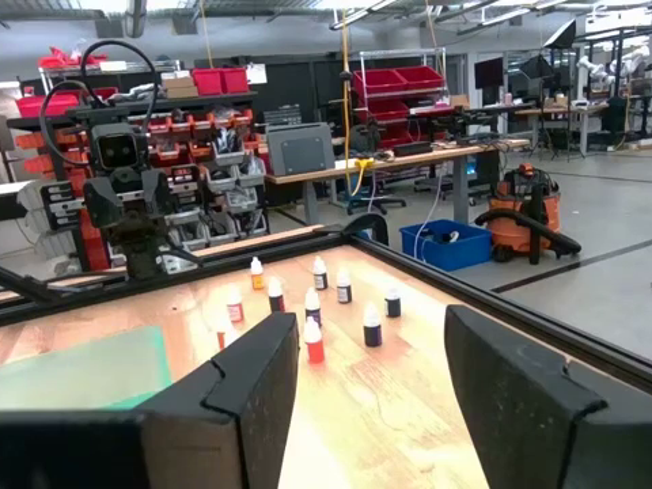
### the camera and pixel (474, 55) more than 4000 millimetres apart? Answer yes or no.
yes

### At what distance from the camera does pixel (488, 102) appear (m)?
4.629 metres

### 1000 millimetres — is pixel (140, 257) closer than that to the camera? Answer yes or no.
yes

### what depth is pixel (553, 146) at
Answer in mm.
5624 millimetres

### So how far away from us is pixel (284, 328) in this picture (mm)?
88 millimetres

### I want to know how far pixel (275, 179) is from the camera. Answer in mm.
2415 millimetres

